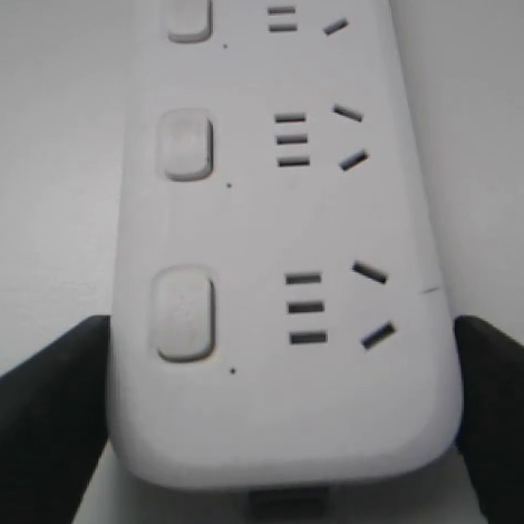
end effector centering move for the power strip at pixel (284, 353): left: 1 millimeter, then up: 13 millimeters
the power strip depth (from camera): 105 millimeters
